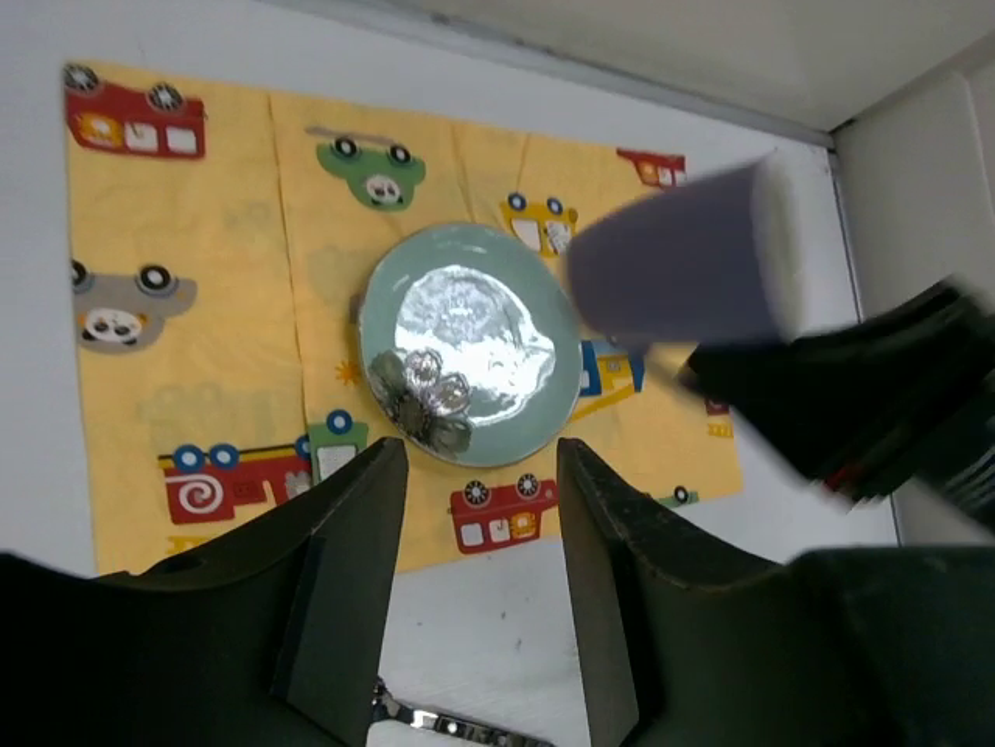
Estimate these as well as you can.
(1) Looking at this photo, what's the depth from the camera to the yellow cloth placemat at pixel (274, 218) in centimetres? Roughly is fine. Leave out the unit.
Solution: 44
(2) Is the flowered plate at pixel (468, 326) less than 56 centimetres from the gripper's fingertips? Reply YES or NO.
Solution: YES
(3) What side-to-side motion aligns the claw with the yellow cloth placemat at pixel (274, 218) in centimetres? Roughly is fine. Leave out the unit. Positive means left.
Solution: +16
